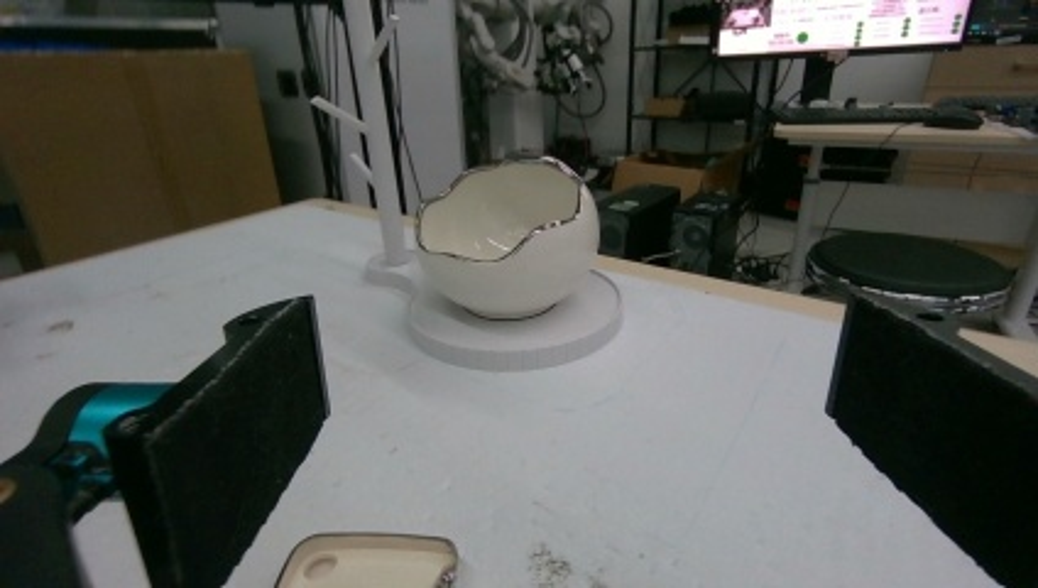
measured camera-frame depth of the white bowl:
43 cm
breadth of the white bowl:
13 cm
